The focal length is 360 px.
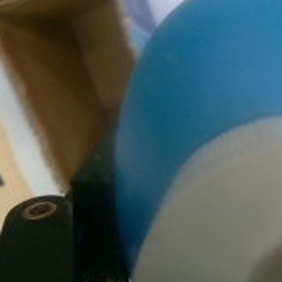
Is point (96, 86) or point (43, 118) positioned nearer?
point (43, 118)

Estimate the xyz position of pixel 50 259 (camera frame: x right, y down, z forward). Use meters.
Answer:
(-0.018, 0.024, 0.077)

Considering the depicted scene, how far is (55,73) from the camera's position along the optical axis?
0.35 m

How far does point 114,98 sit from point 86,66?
0.154ft

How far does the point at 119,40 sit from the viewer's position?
41.4 centimetres

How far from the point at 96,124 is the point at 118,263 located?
1.013 ft

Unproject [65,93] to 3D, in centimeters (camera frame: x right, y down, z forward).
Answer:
(-7.0, -4.6, 35.8)

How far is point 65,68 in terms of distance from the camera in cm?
37.4

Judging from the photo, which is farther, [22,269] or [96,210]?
[96,210]

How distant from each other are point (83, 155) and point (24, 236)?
269 mm

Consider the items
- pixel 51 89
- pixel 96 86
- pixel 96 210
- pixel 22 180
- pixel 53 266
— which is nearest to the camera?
pixel 53 266

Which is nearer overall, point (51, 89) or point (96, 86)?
point (51, 89)

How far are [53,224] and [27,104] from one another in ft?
0.72

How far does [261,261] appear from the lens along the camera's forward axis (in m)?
0.05

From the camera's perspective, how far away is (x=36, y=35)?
13.33 inches

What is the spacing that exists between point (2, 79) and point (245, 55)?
43.5cm

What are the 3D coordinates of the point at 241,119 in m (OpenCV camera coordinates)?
(0.023, -0.005, 0.078)

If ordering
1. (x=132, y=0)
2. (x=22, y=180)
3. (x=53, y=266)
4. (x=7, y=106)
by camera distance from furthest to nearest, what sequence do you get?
1. (x=22, y=180)
2. (x=7, y=106)
3. (x=132, y=0)
4. (x=53, y=266)

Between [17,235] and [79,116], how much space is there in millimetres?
292

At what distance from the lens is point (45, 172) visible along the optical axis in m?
0.49

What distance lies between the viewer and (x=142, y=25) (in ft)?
0.98

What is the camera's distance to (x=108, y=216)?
0.323 feet

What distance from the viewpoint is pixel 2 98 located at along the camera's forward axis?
47.6 centimetres
